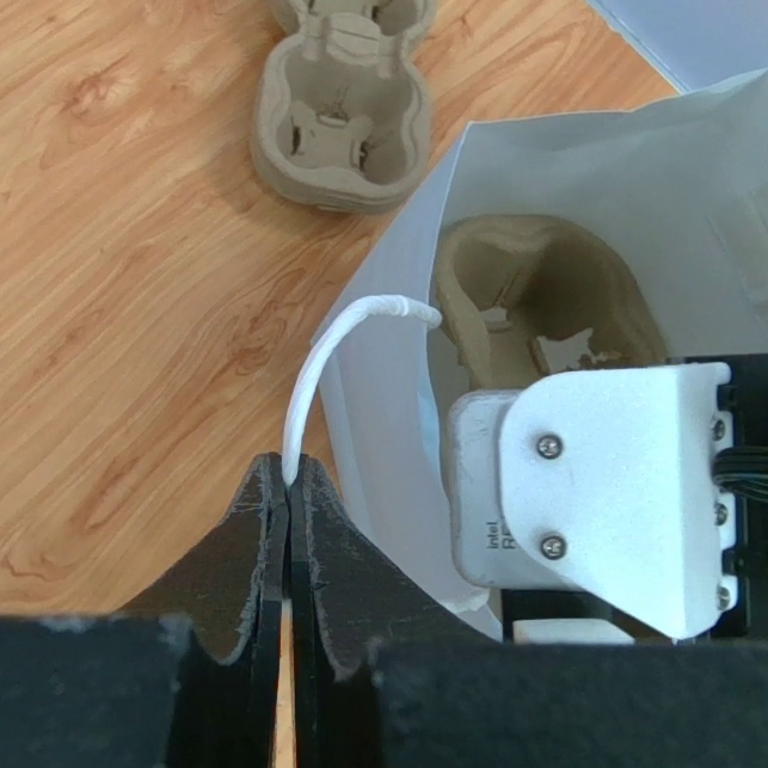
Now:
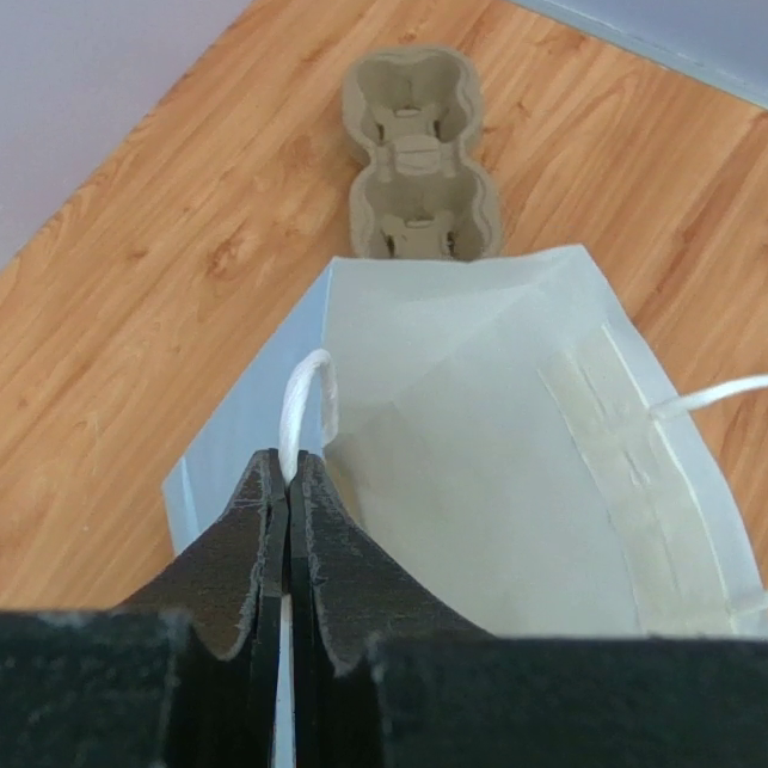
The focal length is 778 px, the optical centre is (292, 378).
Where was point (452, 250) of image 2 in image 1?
[362, 163]
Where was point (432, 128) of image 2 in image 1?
[370, 13]
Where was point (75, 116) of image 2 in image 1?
out of view
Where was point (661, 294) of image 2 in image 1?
hidden
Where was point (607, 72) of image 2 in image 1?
[557, 14]
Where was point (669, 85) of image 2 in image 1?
[613, 49]
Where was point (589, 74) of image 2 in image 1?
[540, 10]
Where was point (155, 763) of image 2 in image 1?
on the gripper
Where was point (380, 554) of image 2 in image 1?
on the gripper
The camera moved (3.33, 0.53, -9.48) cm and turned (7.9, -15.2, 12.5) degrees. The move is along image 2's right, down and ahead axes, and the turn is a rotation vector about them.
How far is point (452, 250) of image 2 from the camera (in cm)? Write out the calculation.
Same point in image 1: (362, 163)
Lens distortion: small
Without the rotation = (362, 163) rotated by (-7.9, 15.2, -12.5) degrees = (534, 233)
Shift in x = 534 - 452 = 82 px
Pixels from centre = 534 - 292 = 242 px
Depth = (focal length · move right - pixels from centre · move ahead) / shift = (778 · 3.33 - 242 · (-9.48)) / 82 = (2590.74 - (-2294.16)) / 82 = 4884.9 / 82 = 59.6 cm
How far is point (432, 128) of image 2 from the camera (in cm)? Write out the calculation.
Same point in image 1: (370, 13)
Lens distortion: small
Without the rotation = (370, 13) rotated by (-7.9, 15.2, -12.5) degrees = (506, 92)
Shift in x = 506 - 432 = 74 px
Pixels from centre = 506 - 292 = 214 px
Depth = (focal length · move right - pixels from centre · move ahead) / shift = (778 · 3.33 - 214 · (-9.48)) / 74 = (2590.74 - (-2028.72)) / 74 = 4619.46 / 74 = 62.4 cm
